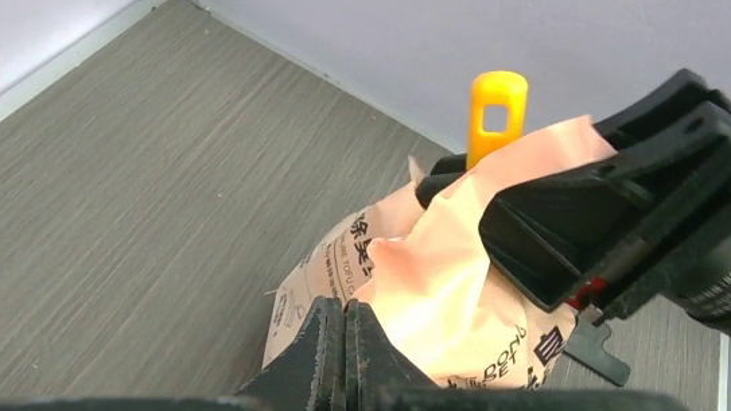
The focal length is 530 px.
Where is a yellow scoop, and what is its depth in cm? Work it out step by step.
Pixel: (496, 88)
Edges: (495, 150), (500, 72)
Span in pixels = √((500 − 495)² + (150 − 72)²) = 78 px
True span ≈ 3.3 cm
Distance = focal length × true span / span in pixels = 530 × 3.3 / 78 = 22.4 cm
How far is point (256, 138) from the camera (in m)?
0.523
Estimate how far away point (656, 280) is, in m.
0.207
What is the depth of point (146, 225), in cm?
44.4
